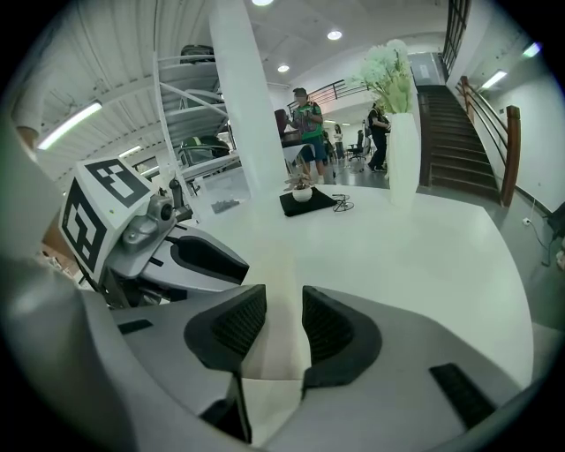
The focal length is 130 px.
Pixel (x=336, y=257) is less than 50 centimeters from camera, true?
yep
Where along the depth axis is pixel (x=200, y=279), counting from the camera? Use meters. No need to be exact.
about 0.10 meters
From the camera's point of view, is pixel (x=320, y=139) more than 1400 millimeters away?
yep
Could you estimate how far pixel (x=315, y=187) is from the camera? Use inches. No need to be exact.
about 21 inches
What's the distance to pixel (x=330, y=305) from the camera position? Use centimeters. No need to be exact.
about 7 centimeters
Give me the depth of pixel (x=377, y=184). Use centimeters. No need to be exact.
about 188 centimeters
